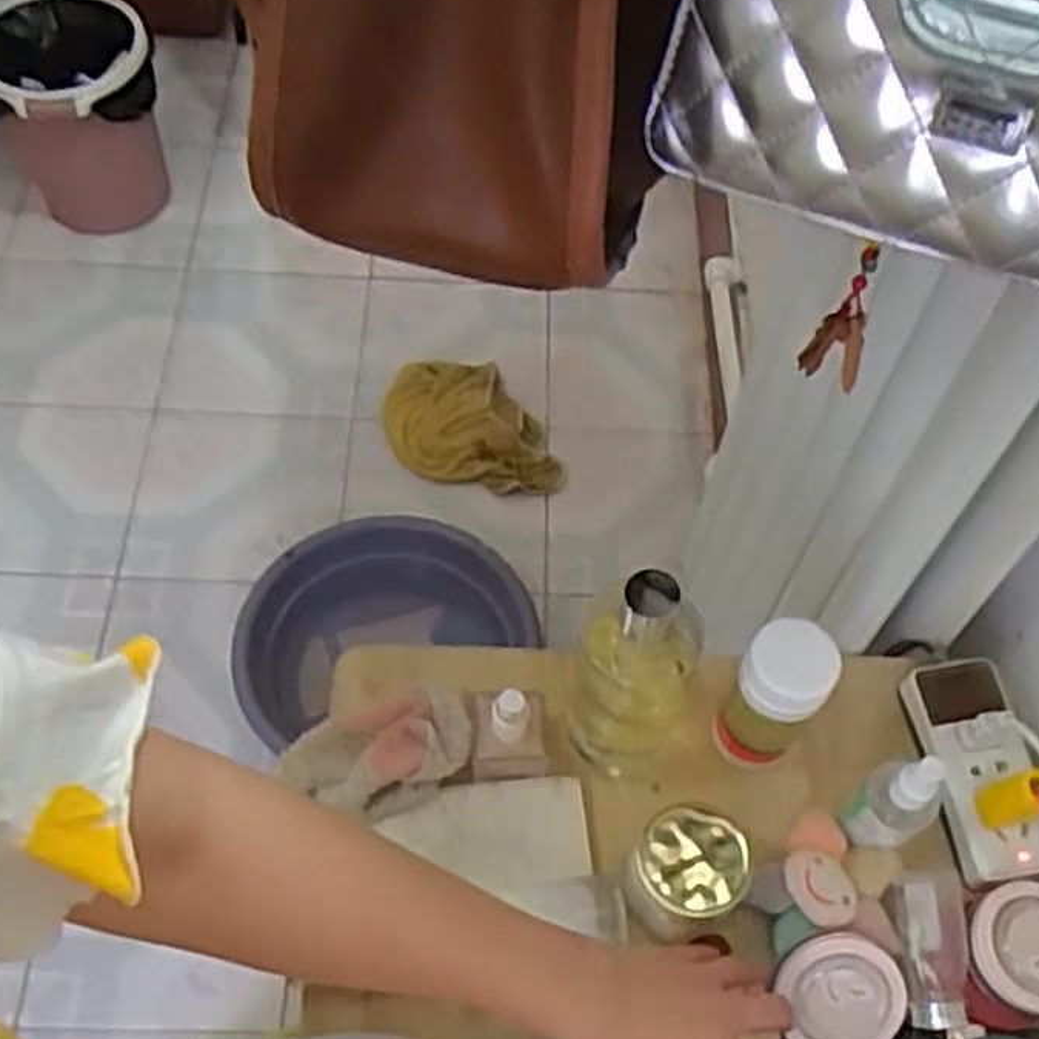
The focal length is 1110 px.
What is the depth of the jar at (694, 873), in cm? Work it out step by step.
Opposite edges: (682, 805), (682, 940)
Physical size ≈ 7.8 cm
Apparent size = 940 − 805 = 135 px
Depth = focal length × physical size / apparent size = 1110 × 7.8 / 135 = 64.1 cm
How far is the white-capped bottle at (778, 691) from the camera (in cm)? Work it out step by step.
Opposite edges: (819, 626), (727, 759)
Physical size ≈ 9.5 cm
Apparent size = √((819 − 727)² + (759 − 626)²) = 162 px
Depth = focal length × physical size / apparent size = 1110 × 9.5 / 162 = 65.1 cm
